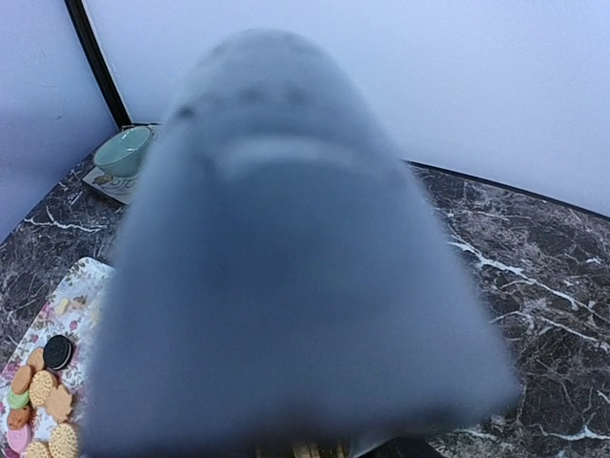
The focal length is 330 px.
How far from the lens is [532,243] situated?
343mm

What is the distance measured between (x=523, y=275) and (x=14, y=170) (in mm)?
942

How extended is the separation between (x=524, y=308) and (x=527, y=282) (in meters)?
0.036

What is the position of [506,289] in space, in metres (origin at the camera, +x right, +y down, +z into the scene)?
(0.236, 0.067, 0.310)

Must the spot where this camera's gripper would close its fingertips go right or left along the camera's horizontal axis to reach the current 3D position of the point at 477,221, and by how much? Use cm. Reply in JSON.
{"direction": "right", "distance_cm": 23.6}

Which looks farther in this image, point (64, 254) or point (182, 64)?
point (182, 64)

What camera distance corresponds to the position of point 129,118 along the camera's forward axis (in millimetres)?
769

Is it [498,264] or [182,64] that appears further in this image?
[182,64]

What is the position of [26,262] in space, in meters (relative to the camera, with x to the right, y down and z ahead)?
(-0.485, 0.059, 0.447)

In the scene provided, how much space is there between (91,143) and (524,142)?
0.923 metres

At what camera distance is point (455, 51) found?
0.346m

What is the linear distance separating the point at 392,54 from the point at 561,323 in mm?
399

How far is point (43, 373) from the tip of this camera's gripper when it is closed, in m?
0.385

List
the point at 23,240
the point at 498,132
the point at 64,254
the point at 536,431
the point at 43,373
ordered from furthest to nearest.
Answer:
the point at 23,240
the point at 64,254
the point at 498,132
the point at 43,373
the point at 536,431

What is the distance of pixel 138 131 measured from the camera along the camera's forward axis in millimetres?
538

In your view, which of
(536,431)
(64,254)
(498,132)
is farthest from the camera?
(64,254)

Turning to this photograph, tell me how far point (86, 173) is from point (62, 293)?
0.338 metres

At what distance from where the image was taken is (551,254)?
1.072 ft

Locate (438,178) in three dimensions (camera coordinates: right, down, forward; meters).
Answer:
(0.208, -0.074, 0.443)

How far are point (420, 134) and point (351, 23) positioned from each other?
0.636 ft

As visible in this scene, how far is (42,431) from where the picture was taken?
0.815ft

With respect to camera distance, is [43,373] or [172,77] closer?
[43,373]

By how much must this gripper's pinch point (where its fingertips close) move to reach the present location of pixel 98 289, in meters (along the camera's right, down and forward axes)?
(-0.266, 0.028, 0.286)

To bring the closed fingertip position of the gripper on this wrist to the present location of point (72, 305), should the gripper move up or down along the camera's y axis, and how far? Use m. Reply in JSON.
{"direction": "down", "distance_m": 0.051}

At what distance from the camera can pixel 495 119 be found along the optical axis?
382 millimetres

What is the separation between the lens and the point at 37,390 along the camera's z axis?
0.273 m

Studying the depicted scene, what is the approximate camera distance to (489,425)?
0.731 feet
